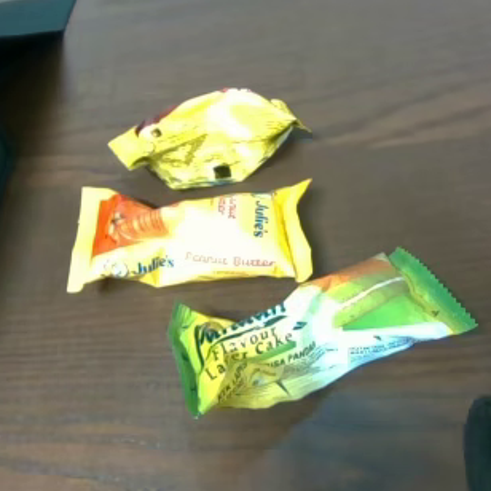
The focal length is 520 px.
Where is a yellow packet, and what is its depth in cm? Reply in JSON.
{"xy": [222, 236], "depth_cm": 25.1}
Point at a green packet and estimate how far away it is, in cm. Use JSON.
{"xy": [361, 313], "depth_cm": 20.9}
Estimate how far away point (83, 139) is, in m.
0.347
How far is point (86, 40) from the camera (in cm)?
43.0
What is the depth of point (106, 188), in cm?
28.3
